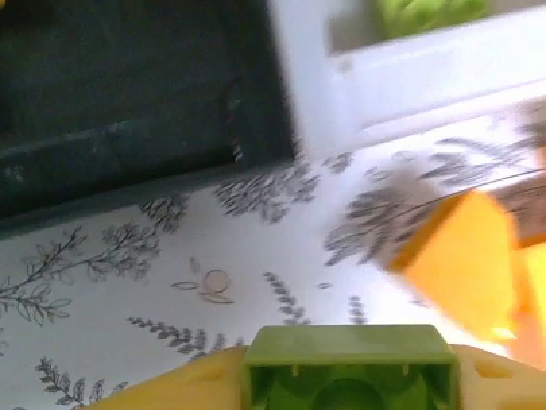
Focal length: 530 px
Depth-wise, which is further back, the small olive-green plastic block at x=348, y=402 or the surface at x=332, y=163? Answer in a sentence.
Comparing the small olive-green plastic block at x=348, y=402 with the surface at x=332, y=163, the object at greater depth is the surface at x=332, y=163.
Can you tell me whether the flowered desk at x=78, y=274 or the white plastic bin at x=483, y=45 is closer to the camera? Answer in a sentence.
Comparing the flowered desk at x=78, y=274 with the white plastic bin at x=483, y=45, the nearer to the camera is the white plastic bin.
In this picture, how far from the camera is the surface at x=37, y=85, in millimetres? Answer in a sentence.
From the viewpoint of this photo, the surface at x=37, y=85 is 173 mm away.
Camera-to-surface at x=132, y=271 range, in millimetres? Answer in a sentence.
The distance between the lens and the surface at x=132, y=271 is 170 mm.
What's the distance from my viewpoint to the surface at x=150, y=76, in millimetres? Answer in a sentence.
The depth of the surface at x=150, y=76 is 172 mm.
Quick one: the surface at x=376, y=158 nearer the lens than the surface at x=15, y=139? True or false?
False
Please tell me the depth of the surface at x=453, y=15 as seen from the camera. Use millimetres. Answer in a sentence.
Measured from the camera, the surface at x=453, y=15 is 149 mm away.
